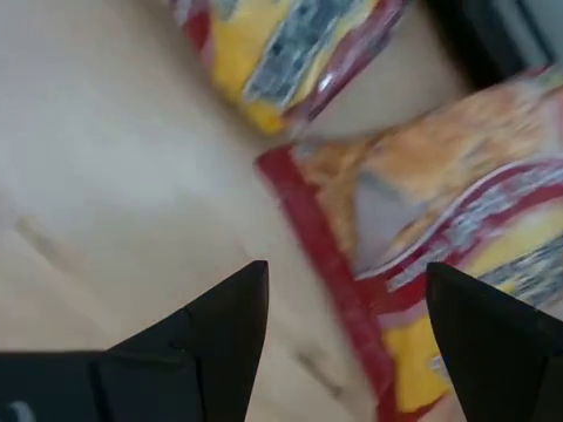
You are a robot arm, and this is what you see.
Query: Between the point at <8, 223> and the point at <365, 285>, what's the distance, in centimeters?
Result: The point at <8, 223> and the point at <365, 285> sit about 10.9 cm from each other.
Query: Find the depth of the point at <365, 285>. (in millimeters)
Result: From the lens, the point at <365, 285> is about 127 mm away.
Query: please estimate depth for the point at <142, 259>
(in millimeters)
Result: The camera is separated from the point at <142, 259> by 125 mm.
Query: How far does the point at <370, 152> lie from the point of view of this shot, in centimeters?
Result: Measured from the camera, the point at <370, 152> is 12.6 cm away.
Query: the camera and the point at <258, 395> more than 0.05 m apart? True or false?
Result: True
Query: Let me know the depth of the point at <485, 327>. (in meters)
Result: From the lens, the point at <485, 327> is about 0.073 m away.
